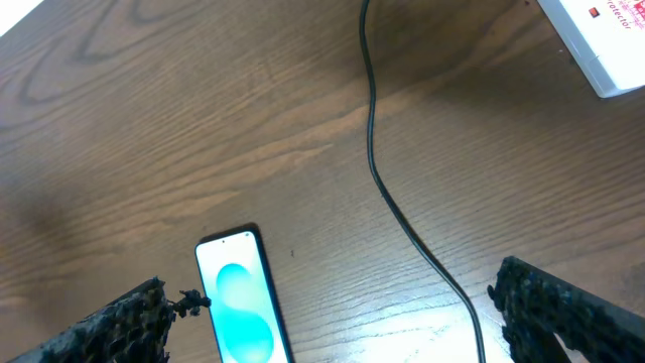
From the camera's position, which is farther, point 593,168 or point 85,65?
point 85,65

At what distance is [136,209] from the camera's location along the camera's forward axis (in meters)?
0.370

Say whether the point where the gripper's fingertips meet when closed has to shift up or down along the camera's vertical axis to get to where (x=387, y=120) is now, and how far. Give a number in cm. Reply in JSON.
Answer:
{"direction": "up", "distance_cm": 8.8}

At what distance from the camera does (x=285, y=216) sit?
12.49 inches

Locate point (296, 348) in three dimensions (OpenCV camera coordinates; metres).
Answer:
(-0.022, 0.160, 0.310)

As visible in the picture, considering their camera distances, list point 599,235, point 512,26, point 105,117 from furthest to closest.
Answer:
point 105,117, point 512,26, point 599,235

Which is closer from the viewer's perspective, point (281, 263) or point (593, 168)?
point (593, 168)

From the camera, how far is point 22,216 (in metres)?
0.424

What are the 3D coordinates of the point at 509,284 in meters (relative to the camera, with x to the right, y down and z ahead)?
(0.050, 0.028, 0.085)

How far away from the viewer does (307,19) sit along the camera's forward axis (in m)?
0.317

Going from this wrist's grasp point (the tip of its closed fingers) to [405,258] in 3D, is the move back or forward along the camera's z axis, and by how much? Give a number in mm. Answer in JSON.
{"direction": "forward", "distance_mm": 189}

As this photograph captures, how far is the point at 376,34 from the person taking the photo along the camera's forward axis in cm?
29.8

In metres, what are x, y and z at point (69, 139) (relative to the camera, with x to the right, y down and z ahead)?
(-0.313, -0.051, 0.405)

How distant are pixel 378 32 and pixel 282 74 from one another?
98mm

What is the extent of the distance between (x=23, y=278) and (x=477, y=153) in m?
0.555

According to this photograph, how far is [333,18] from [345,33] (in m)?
0.020

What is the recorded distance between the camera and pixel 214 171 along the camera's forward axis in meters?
0.342

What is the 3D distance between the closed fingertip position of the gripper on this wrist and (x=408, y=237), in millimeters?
205

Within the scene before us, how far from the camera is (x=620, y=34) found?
0.222 metres

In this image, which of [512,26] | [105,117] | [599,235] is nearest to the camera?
[599,235]

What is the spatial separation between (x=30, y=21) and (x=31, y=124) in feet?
0.455

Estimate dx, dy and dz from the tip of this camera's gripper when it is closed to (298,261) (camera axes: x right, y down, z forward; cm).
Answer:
(-2.0, 4.3, 21.7)

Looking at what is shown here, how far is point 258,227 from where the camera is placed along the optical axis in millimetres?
325

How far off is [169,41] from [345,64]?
0.677ft

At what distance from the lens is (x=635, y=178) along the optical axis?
9.41 inches

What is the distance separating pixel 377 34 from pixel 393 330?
0.265 metres
